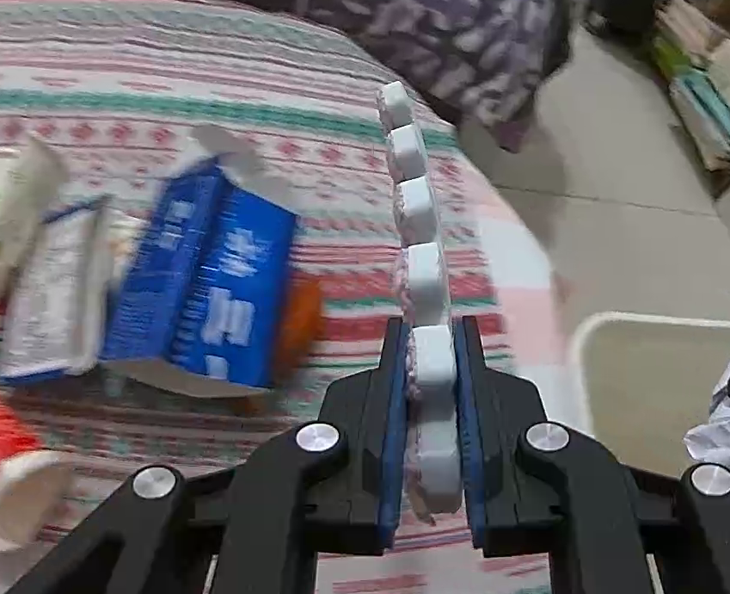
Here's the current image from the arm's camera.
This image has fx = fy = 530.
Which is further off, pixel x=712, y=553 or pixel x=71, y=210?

pixel x=71, y=210

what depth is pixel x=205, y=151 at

about 0.316 meters

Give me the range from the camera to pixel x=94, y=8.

about 0.373 meters

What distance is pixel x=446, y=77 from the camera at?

about 0.496 meters

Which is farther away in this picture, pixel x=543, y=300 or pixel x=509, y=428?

pixel x=543, y=300

